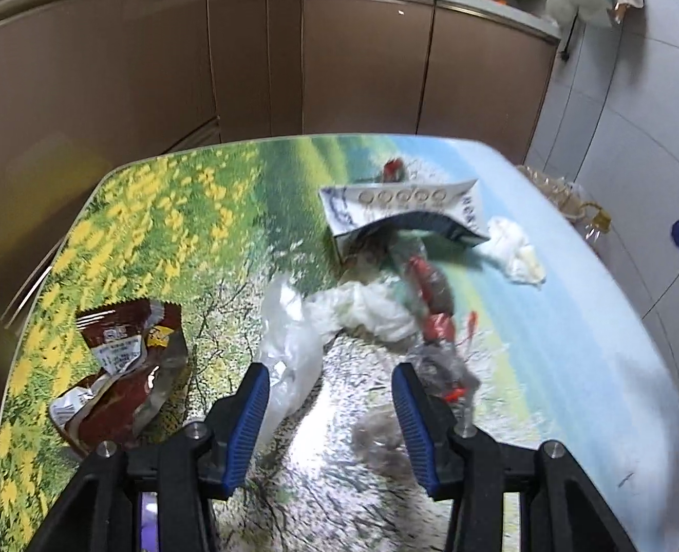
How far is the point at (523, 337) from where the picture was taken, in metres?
0.196 metres.
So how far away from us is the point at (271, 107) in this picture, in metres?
0.842 metres.
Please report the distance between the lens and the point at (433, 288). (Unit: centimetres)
18.7 centimetres.
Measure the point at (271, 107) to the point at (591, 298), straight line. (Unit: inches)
36.3 inches.
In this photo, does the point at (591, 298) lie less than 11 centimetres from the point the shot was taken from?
No.
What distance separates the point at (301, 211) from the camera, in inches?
10.9 inches.
